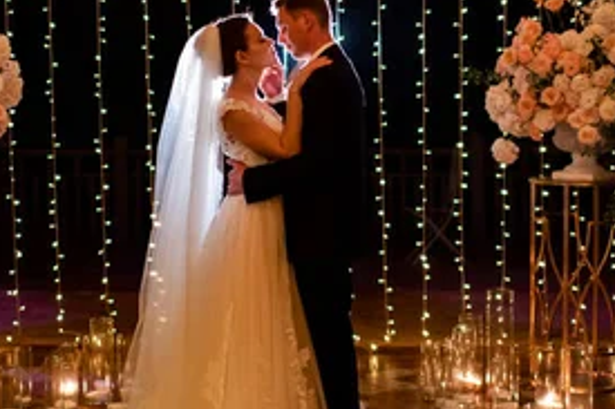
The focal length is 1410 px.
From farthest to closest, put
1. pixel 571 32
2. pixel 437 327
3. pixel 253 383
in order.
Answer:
1. pixel 437 327
2. pixel 571 32
3. pixel 253 383

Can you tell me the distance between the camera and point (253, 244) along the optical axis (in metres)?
4.75

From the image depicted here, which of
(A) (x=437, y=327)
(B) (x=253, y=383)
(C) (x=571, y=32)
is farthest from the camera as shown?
(A) (x=437, y=327)

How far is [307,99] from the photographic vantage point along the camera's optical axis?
15.4ft

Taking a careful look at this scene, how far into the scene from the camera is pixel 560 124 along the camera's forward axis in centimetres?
617

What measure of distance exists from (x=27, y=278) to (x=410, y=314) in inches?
126

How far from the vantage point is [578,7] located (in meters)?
6.11

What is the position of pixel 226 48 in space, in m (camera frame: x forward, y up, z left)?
(4.86, 0.54, 0.28)

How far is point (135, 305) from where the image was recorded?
896 centimetres

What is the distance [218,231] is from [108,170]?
7.55 meters

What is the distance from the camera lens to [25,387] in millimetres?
6148

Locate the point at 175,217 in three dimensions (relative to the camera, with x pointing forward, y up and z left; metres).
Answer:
(4.94, -0.05, 0.47)

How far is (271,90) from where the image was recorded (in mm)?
5205

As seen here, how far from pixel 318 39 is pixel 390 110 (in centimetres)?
922

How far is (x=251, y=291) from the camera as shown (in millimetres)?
4695

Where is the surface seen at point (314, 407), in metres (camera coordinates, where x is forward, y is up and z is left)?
(4.67, -0.67, -0.02)

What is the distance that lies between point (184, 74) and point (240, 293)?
84 cm

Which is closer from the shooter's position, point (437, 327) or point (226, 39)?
point (226, 39)

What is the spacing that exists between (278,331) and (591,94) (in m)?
1.86

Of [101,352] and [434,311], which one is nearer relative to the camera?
[101,352]

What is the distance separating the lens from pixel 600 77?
18.8ft

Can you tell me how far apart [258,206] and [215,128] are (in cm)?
34

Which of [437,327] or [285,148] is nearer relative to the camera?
[285,148]
